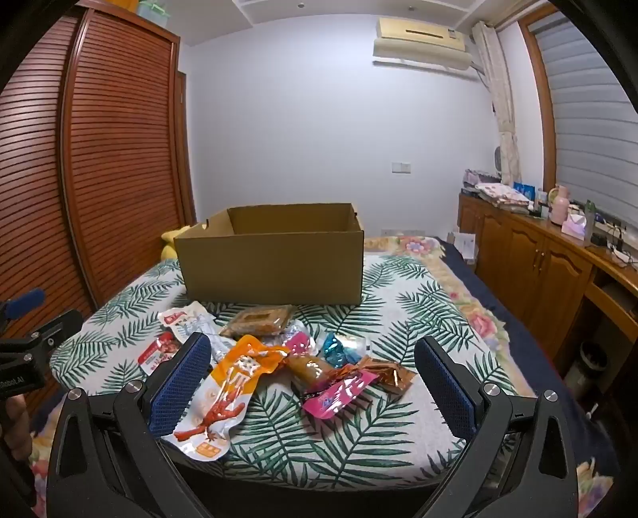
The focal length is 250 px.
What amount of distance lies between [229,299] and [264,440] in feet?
0.877

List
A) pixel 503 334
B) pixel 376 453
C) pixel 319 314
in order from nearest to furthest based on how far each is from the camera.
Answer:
pixel 376 453 < pixel 319 314 < pixel 503 334

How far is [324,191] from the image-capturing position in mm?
2101

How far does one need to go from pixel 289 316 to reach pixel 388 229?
2.053m

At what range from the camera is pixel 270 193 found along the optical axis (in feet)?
7.048

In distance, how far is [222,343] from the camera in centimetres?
29.3

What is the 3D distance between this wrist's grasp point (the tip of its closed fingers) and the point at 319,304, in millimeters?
265

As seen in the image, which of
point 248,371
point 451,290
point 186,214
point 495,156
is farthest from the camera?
point 495,156

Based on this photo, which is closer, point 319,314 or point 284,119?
point 319,314

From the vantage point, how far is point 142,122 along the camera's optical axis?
2.664 ft

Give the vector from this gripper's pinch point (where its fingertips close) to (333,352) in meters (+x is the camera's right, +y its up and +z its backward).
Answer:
(0.022, -0.062, -0.133)

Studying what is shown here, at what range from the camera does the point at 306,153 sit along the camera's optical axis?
6.488ft

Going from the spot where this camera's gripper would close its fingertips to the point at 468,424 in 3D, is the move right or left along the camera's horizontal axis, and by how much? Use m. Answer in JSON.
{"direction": "right", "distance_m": 0.053}

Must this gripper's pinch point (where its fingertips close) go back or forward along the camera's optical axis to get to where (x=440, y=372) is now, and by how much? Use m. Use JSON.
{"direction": "back", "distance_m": 0.042}

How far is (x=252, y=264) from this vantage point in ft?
1.210

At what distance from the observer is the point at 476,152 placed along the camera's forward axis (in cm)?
176.5

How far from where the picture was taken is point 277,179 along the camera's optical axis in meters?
2.093

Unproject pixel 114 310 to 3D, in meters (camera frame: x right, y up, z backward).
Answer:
(-0.404, -0.094, -0.374)

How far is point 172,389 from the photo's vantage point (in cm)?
7.8

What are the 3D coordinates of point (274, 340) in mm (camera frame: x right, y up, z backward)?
(-48, -96, -295)

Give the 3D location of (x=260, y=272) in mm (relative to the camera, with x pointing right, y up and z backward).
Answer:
(-80, -13, -375)

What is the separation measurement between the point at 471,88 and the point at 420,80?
0.555m

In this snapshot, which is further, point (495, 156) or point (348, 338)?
point (495, 156)

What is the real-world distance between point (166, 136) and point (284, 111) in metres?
1.167

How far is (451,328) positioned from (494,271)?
159.3cm

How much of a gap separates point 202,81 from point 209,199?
124.5 cm
